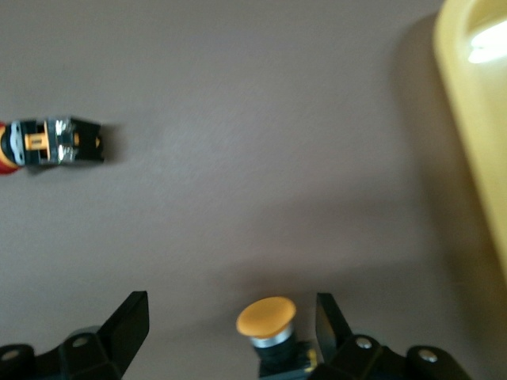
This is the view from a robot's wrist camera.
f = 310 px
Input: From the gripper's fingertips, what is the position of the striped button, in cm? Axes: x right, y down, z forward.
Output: (-12.2, -9.1, 3.1)
